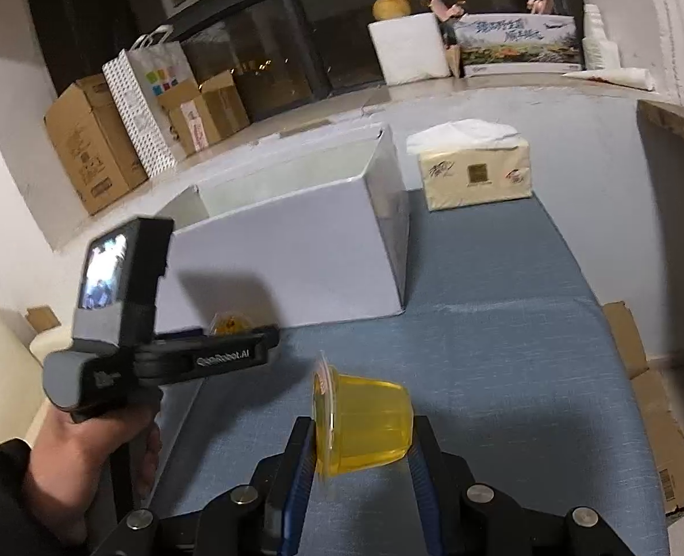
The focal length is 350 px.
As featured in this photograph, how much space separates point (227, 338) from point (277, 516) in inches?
5.96

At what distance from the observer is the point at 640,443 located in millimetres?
131

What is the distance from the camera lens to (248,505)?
0.067m

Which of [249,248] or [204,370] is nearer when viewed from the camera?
[204,370]

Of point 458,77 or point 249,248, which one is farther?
point 458,77

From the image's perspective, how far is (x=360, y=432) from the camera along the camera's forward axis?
0.349 feet

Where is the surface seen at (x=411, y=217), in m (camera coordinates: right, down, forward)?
(0.085, -0.077, 0.431)

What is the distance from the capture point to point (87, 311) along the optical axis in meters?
0.182

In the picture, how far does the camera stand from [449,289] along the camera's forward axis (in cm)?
29.4

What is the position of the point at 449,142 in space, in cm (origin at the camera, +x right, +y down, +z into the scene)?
(11.9, -15.9, 37.4)

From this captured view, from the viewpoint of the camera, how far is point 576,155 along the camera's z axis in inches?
18.46

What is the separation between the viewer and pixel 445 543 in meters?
0.055

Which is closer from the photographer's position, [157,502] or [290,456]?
[290,456]

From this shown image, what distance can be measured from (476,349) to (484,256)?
12.0 centimetres

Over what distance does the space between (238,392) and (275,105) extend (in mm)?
1032

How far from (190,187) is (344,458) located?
467mm

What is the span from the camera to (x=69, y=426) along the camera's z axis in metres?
0.136

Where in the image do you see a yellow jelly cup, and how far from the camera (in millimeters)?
(365, 428), 107 millimeters
